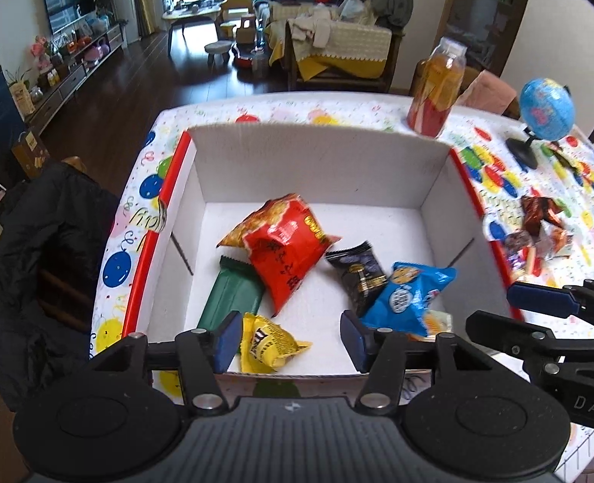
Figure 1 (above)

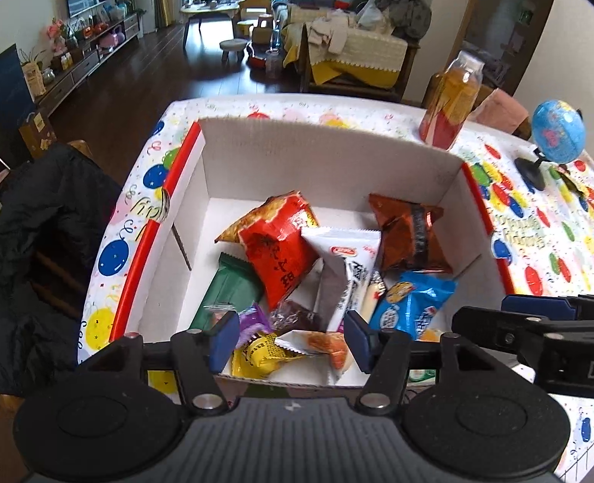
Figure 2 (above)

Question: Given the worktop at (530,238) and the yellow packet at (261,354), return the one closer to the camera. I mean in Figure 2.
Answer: The yellow packet.

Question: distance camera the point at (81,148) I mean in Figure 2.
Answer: Approx. 371 mm.

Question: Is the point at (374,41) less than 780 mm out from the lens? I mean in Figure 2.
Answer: No.

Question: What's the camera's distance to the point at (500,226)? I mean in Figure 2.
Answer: Approx. 364 mm.

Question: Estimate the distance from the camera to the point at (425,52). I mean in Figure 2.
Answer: Approx. 1627 mm.

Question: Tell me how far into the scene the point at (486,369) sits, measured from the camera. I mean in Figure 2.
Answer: Approx. 65 mm.

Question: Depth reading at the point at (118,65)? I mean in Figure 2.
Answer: Approx. 2240 mm.

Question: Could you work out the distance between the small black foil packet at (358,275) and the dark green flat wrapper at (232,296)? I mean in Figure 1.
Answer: Approx. 117 mm.

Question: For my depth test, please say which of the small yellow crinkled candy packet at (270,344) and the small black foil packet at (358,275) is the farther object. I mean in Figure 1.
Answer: The small black foil packet.

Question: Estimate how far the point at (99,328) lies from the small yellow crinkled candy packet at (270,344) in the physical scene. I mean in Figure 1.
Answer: Approx. 185 mm.

